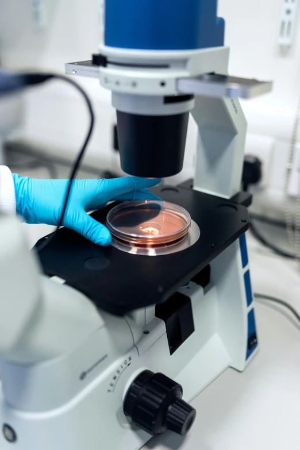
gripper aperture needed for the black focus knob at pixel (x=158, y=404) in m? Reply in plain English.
0.055 m wide.
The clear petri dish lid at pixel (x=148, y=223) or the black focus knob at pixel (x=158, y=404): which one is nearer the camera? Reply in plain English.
The black focus knob, I think.
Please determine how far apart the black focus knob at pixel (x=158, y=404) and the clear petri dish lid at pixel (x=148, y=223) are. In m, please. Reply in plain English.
It's about 0.201 m.
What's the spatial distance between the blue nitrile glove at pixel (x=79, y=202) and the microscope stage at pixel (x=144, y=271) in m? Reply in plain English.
About 0.131 m apart.
